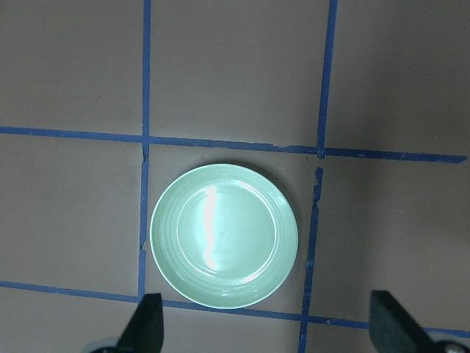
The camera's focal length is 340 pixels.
The real-world width of the green plate is close to 20.6 centimetres.
Along the camera's viewing axis, the green plate is 48.4 centimetres out.
